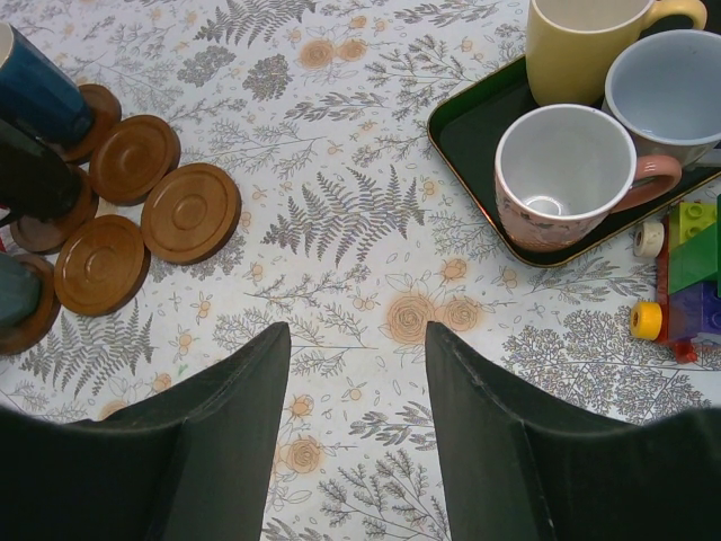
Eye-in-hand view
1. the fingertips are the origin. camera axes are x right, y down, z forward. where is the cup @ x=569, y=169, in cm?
(15.5, -9.7, 17.4)
